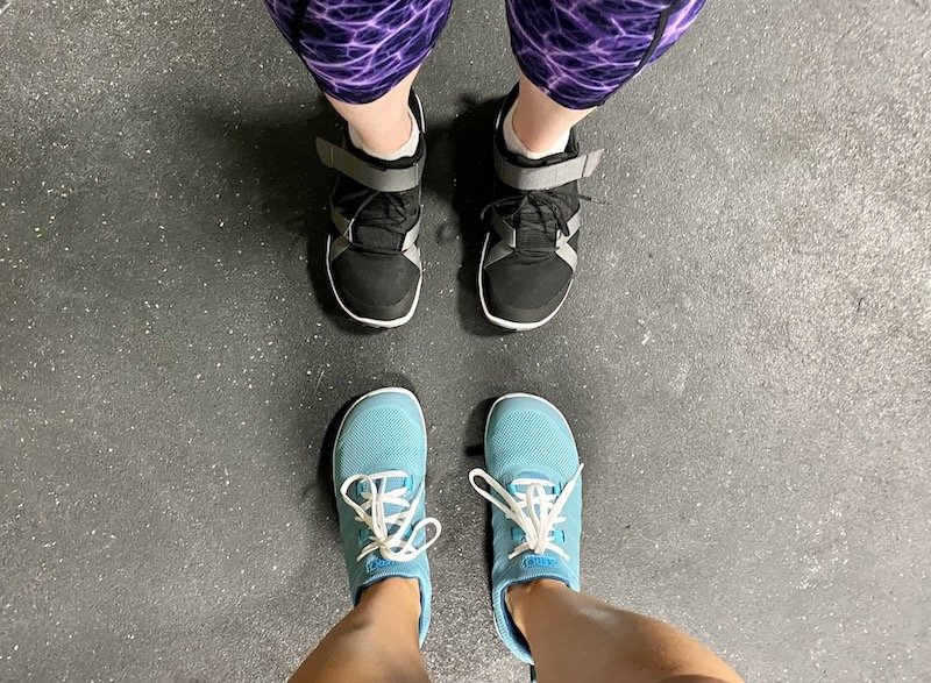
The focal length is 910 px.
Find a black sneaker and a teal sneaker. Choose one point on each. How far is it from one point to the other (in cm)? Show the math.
Black sneaker: at (532, 232), depth ≈ 86.3 cm
Teal sneaker: at (530, 500), depth ≈ 88.7 cm
Difference across the image ≈ 26.0 cm
Depth difference = 88.7 - 86.3 = 2.4 cm
Total distance = sqrt(difference across the image^2 + depth difference^2) = sqrt(26.0^2 + 2.4^2) = 26.1 cm
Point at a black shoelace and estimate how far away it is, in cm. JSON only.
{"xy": [538, 215], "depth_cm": 85.9}
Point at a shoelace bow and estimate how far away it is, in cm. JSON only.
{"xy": [530, 509], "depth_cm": 88.3}
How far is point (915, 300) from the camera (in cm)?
92.3
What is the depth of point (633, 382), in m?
0.915
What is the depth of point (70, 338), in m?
0.888
